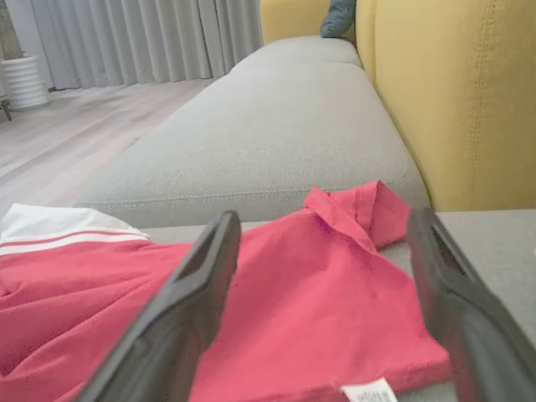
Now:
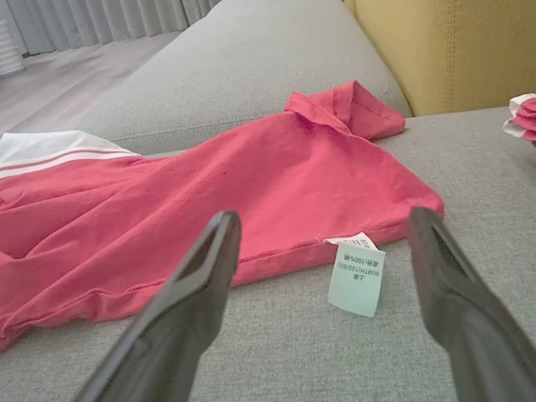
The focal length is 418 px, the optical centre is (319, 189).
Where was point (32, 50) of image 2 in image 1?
[58, 85]
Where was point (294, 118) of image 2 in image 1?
[313, 219]
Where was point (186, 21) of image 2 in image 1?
[209, 70]
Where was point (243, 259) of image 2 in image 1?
[249, 400]
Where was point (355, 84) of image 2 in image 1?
[378, 184]
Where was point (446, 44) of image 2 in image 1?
[469, 137]
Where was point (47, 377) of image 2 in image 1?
out of view
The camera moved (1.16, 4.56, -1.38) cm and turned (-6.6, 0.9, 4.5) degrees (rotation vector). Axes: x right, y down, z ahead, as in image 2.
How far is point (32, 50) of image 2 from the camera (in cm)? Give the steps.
Same point in image 1: (58, 85)
Lens distortion: small
Without the rotation = (58, 85) rotated by (6.6, -0.9, -4.5) degrees = (30, 53)
Shift in y = 53 - 50 = 3 px, too small to triangulate
Estimated depth ≈ 368.3 cm
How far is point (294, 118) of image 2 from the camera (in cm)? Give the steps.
Same point in image 1: (313, 219)
Lens distortion: small
Without the rotation = (313, 219) rotated by (6.6, -0.9, -4.5) degrees = (307, 171)
Shift in y = 171 - 118 = 53 px
Pixels from centre = 171 - 189 = -18 px
Depth = (focal length · move down - pixels from centre · move ahead) / shift = (418 · 4.56 - (-18) · (-1.38)) / 53 = (1906.08 - 24.84) / 53 = 1881.24 / 53 = 35.5 cm
